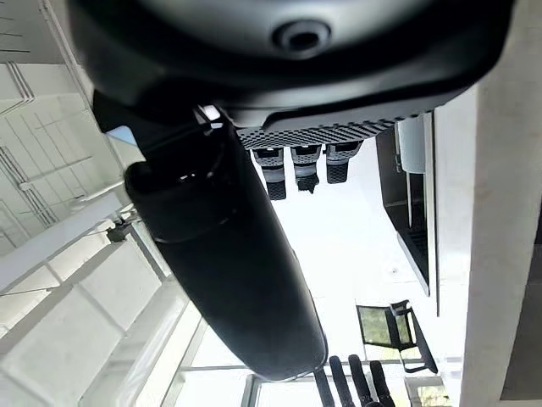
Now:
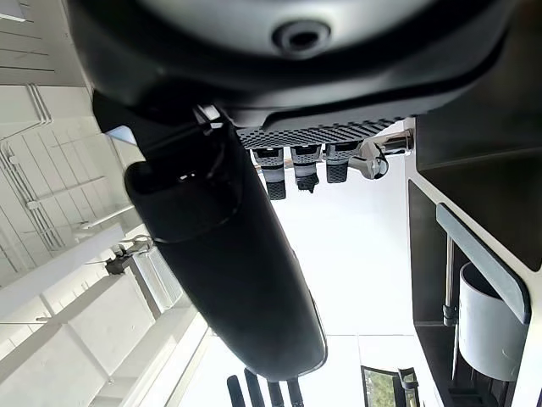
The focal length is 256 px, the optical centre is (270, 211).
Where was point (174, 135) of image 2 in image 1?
on the gripper
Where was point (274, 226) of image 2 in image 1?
on the gripper
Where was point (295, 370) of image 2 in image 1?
on the gripper
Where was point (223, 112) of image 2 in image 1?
on the gripper
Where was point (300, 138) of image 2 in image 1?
on the gripper
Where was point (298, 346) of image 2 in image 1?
on the gripper
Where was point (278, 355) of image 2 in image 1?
on the gripper
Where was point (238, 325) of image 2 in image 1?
on the gripper
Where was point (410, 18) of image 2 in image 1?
on the gripper
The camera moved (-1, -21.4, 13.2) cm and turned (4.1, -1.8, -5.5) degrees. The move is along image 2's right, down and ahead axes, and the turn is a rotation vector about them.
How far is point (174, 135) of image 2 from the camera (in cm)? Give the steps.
Match in image 1: it moves with the camera, so can't triangulate
Depth by eye ~ 5.7 cm
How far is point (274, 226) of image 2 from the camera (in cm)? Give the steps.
Match in image 1: it moves with the camera, so can't triangulate
Depth by eye ~ 7.2 cm
